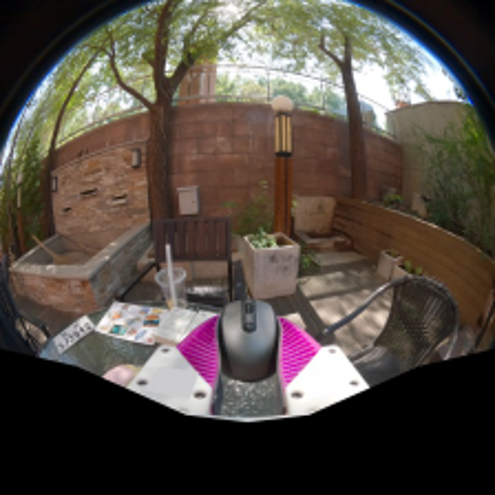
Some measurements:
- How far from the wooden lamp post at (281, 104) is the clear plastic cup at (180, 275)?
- I get 2115 mm.
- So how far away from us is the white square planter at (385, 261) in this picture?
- The white square planter at (385, 261) sits about 1992 mm away.
